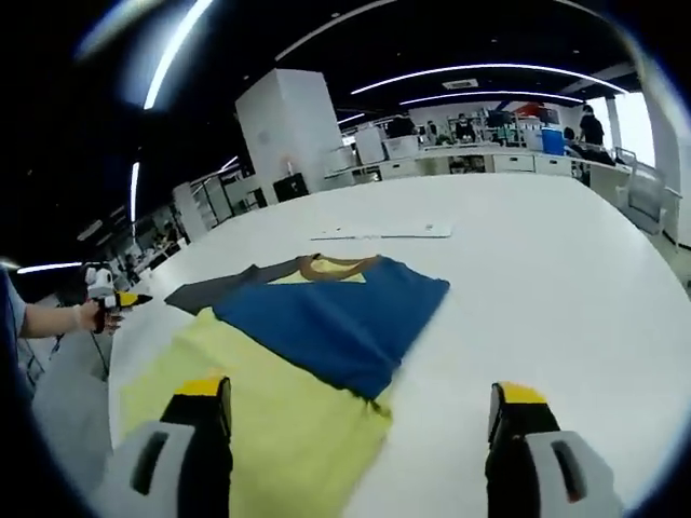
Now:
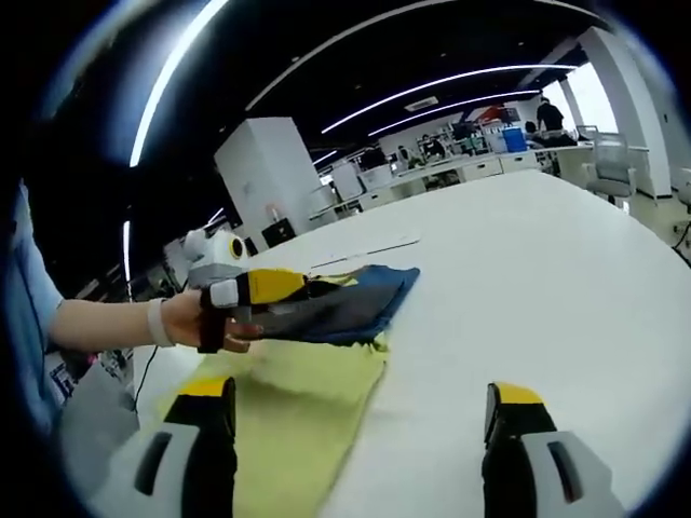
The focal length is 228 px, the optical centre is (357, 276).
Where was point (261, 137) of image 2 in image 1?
[288, 89]
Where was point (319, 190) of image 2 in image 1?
[339, 150]
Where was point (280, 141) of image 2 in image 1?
[306, 96]
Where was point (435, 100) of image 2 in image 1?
[475, 83]
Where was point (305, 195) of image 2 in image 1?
[323, 153]
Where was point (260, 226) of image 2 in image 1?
[273, 177]
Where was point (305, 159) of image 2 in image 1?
[329, 117]
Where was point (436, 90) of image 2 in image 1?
[478, 73]
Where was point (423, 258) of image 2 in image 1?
[454, 265]
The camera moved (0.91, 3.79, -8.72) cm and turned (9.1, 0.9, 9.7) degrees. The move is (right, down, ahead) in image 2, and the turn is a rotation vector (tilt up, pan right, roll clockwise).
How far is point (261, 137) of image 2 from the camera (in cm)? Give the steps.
In image 1: (288, 89)
Lens distortion: too large to triangulate
Depth by eye ≈ 245.1 cm
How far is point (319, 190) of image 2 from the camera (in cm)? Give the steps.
In image 1: (339, 150)
Lens distortion: too large to triangulate
Depth by eye ≈ 259.0 cm
